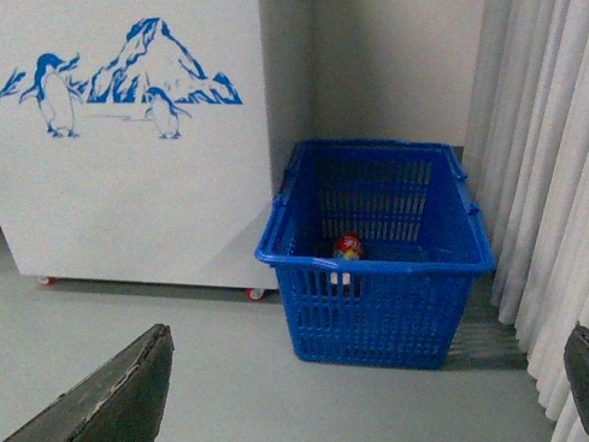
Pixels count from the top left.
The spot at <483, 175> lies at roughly 95.0 centimeters from the camera.
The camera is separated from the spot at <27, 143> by 82.4 centimeters.
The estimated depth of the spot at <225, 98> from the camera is 74.3 centimeters.
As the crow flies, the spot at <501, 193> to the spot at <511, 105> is 16.1 centimeters.
